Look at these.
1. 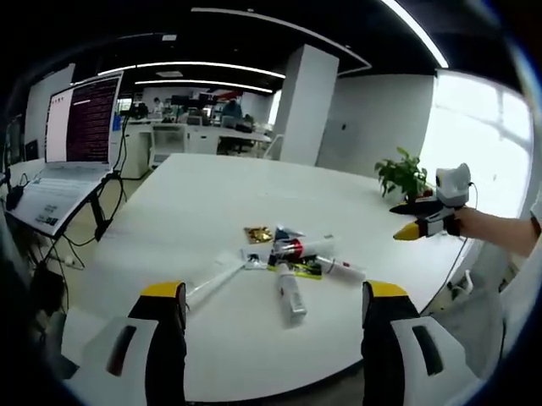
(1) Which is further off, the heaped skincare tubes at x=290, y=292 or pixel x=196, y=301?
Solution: heaped skincare tubes at x=290, y=292
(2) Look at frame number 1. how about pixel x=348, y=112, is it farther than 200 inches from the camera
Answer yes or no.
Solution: No
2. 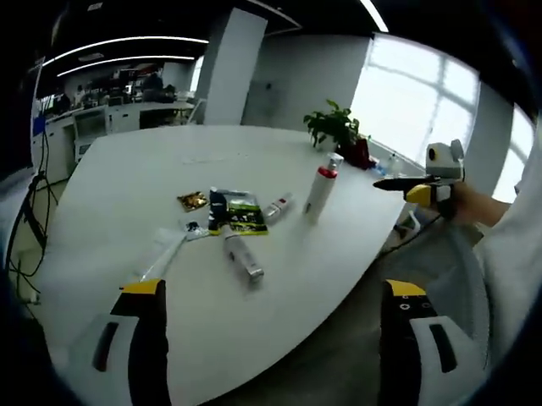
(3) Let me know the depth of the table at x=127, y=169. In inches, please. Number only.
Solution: 16.4
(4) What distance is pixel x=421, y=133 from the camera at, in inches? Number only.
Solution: 63.9
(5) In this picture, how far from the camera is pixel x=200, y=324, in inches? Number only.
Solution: 6.9
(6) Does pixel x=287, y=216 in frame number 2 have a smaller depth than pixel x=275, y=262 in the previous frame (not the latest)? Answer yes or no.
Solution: No
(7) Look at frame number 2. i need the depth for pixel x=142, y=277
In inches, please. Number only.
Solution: 7.7
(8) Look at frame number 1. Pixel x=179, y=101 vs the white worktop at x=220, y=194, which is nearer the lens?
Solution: white worktop at x=220, y=194
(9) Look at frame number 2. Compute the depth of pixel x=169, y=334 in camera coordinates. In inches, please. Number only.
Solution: 5.8
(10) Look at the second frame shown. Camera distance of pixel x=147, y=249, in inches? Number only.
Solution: 9.5
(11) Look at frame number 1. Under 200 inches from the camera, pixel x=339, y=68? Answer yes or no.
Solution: Yes
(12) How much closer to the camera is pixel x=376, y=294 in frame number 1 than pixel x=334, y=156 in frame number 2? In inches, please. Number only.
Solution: 10.6
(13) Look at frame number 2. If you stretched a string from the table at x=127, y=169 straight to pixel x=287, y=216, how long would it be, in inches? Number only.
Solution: 20.2
